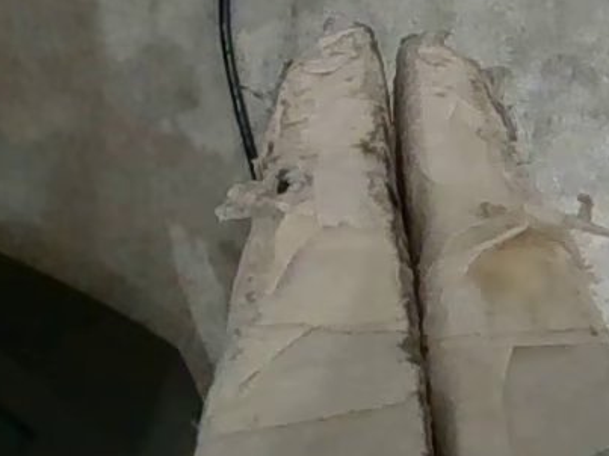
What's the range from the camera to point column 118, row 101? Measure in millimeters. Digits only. 503
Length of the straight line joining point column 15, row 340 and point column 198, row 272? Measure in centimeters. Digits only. 12.4
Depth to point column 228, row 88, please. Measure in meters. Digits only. 0.497
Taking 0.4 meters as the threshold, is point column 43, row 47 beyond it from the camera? Yes.
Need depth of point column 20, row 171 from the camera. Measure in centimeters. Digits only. 52.5
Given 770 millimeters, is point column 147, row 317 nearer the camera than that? Yes.
